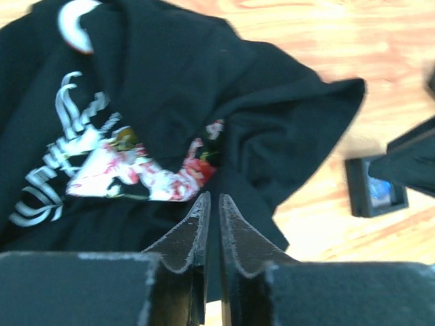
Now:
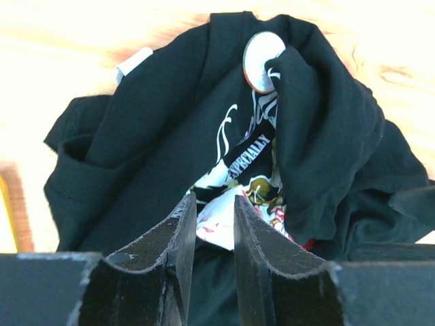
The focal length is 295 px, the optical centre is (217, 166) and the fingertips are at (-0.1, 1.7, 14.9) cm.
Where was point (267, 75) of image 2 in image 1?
[85, 35]
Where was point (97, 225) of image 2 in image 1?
out of view
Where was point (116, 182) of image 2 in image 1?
out of view
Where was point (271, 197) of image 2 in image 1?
[140, 140]
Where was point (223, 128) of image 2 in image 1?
[66, 95]
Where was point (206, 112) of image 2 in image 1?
[41, 86]
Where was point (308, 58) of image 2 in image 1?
[114, 6]
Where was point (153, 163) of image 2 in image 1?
[2, 143]
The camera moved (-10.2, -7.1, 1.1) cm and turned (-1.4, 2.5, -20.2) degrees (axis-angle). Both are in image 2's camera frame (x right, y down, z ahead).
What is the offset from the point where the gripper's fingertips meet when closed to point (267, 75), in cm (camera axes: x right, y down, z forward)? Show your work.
In image 1: (85, 35)
Lens distortion: small
Corrected for the turn = (85, 35) rotated by (1.4, -2.5, 20.2) degrees = (124, -17)
Parallax in x = 124 - 267 = -143 px
Pixels from centre = 124 - 217 = -93 px
Depth = (focal length * move right - pixels from centre * move ahead) / parallax = (295 * (-10.2) - (-93) * 1.1) / (-143) = (-3009 - (-102.3)) / (-143) = -2906.7 / (-143) = 20.3 cm
Right of the camera = (x - centre x) * depth / focal length = (267 - 217) * 20.3 / 295 = 3.4 cm
Down from the camera = (y - centre y) * depth / focal length = (75 - 166) * 20.3 / 295 = -6.3 cm
From the fingertips = (right, down, depth) - fingertips = (3.4, -6.3, 20.3) - (-0.1, 1.7, 14.9) = (3.5, -8.0, 5.4) cm
Between the fingers? no
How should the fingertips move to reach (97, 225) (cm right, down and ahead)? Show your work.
In image 1: out of view, so can't triangulate
Depth ≈ 17.3 cm
Right of the camera = (x - centre x) * depth / focal length = (97 - 217) * 17.3 / 295 = -7.0 cm
Down from the camera = (y - centre y) * depth / focal length = (225 - 166) * 17.3 / 295 = 3.5 cm
From the fingertips = (right, down, depth) - fingertips = (-7.0, 3.5, 17.3) - (-0.1, 1.7, 14.9) = (-6.9, 1.8, 2.4) cm
Between the fingers? no
